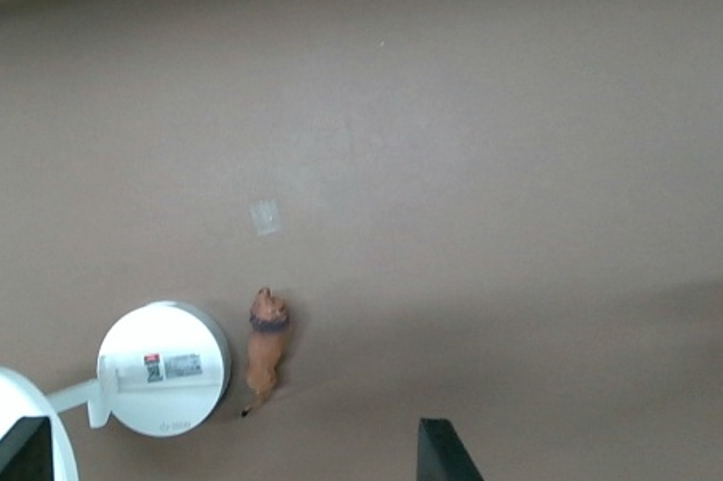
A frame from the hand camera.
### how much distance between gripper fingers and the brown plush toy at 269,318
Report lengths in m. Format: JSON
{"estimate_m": 0.343}

